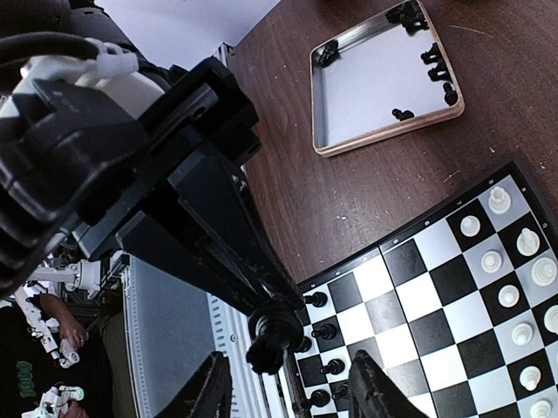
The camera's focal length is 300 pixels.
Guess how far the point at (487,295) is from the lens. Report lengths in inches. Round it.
7 in
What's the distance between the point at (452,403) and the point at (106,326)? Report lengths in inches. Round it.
40 in
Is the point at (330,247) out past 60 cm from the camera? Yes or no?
No
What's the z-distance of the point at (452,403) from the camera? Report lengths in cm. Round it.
17 cm
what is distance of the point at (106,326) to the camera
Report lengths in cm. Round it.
83 cm
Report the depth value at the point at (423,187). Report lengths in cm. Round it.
25 cm
